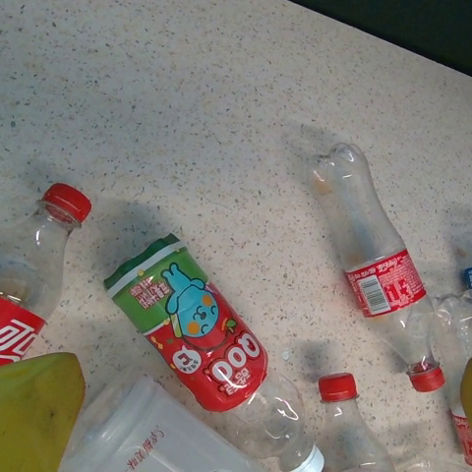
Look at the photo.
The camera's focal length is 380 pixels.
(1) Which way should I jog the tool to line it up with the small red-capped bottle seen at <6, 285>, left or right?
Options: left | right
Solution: left
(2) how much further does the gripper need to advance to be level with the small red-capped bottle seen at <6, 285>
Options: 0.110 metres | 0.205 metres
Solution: 0.110 metres
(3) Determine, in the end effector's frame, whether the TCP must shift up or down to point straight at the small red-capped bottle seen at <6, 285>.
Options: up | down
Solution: down
